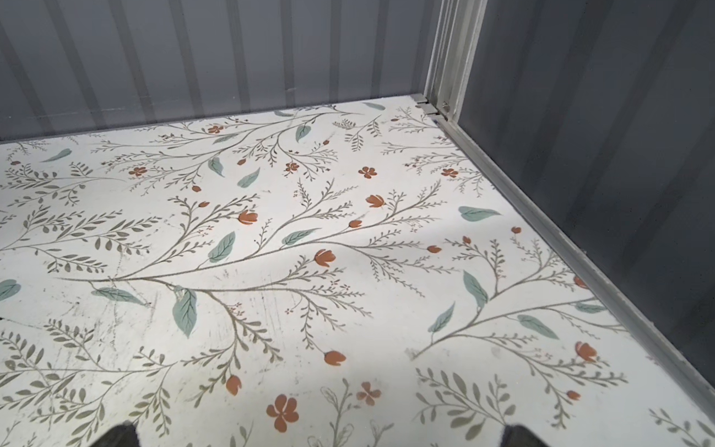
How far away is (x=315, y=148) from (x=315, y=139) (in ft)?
0.053

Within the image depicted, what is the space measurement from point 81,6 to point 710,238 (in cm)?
54.1

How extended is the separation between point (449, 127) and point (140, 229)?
34.6 centimetres

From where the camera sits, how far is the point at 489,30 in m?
0.431

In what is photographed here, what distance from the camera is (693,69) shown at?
0.255 meters

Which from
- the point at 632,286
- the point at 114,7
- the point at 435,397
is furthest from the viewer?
the point at 114,7

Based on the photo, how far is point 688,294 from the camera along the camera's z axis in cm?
27.7

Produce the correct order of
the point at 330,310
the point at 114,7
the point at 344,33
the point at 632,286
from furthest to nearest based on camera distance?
the point at 344,33 → the point at 114,7 → the point at 632,286 → the point at 330,310

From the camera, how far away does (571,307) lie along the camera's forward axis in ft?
0.815

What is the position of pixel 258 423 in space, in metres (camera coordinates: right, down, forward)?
(-0.051, 0.095, 0.181)

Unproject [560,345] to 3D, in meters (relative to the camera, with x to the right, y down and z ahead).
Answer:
(0.117, 0.067, 0.228)

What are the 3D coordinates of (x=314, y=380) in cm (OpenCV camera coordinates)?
(-2.5, 8.0, 19.9)

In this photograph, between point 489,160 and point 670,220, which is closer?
point 670,220

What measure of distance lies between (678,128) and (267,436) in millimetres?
311

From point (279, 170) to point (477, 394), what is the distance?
0.764 ft

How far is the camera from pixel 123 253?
254mm

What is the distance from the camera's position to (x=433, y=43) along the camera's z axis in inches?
19.05

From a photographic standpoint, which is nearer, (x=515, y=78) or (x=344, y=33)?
(x=515, y=78)

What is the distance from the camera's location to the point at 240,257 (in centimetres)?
25.9

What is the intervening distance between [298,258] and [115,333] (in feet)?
0.403

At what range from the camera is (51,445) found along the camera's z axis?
6.42 inches

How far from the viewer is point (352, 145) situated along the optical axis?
14.79 inches

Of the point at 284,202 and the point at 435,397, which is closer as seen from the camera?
the point at 435,397
